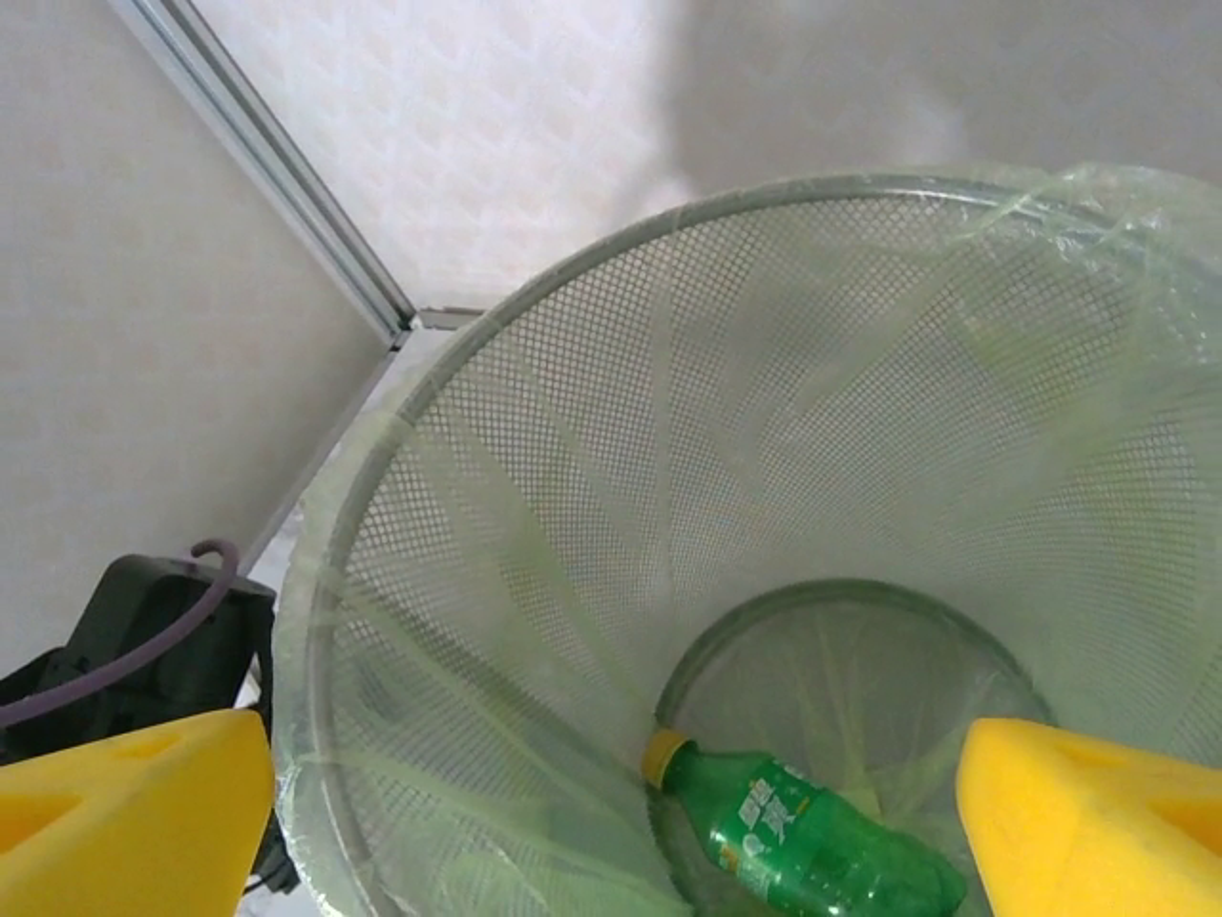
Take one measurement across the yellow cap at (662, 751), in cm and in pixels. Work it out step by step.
Real span ≈ 2.9 cm
Edges: (646, 779), (674, 732)
Apparent span = sqrt((674 - 646)^2 + (779 - 732)^2) = 55 px
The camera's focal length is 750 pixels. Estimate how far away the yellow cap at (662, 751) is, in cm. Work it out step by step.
Depth = focal length * real span / apparent span = 750 * 2.9 / 55 = 39.5 cm
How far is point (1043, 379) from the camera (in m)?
0.248
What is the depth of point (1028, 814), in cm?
7.9
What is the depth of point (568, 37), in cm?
47.1
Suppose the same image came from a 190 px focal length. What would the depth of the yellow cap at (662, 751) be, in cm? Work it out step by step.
Depth = focal length * real span / apparent span = 190 * 2.9 / 55 = 10.0 cm
